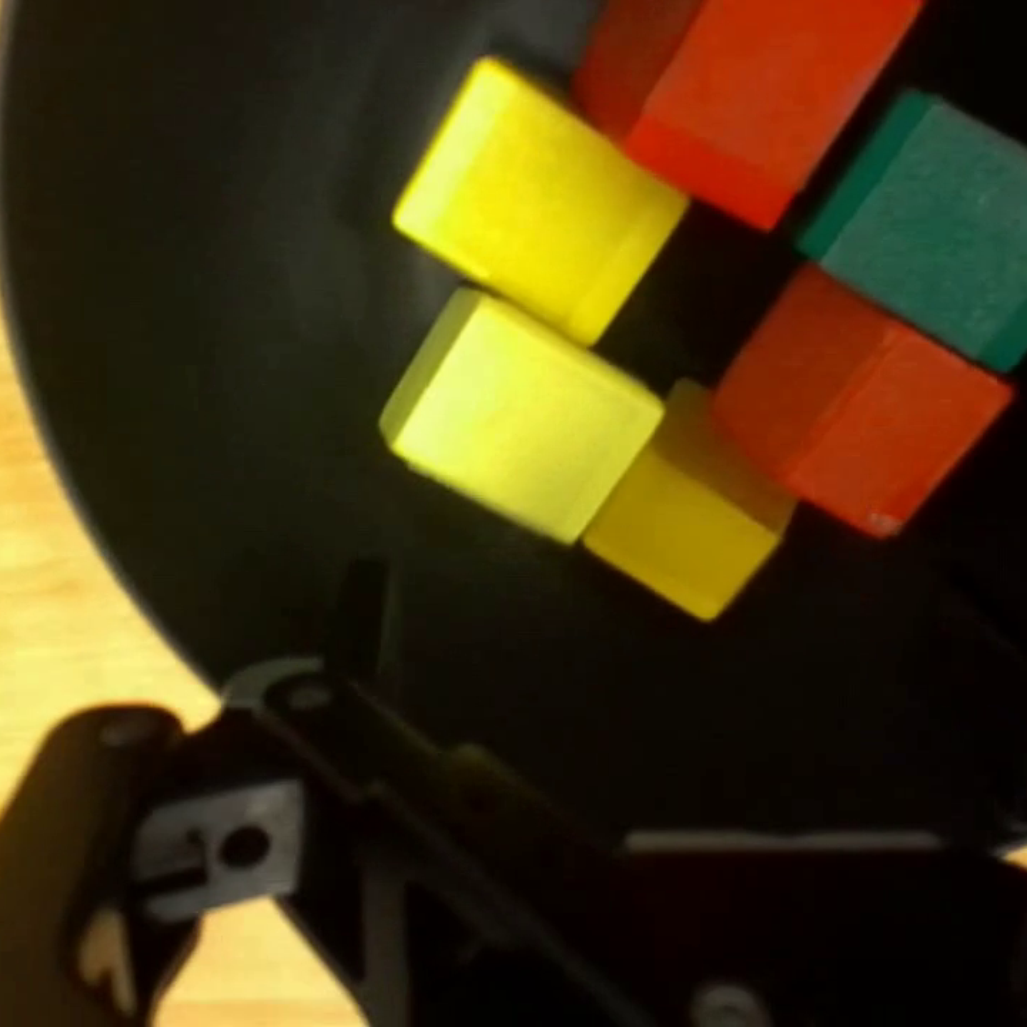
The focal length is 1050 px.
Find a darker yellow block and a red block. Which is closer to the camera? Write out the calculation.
Darker yellow block: pixel (691, 519), depth ~ 17.3 cm
Red block: pixel (758, 86), depth ~ 13.6 cm
Comparison: 13.6 < 17.3
Closer to the camera: red block
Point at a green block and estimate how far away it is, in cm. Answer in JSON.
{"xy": [964, 230], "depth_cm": 14.8}
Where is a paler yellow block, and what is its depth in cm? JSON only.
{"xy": [522, 415], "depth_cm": 16.6}
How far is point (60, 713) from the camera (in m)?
0.24
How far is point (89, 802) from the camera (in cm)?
9.7
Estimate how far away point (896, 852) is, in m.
0.10
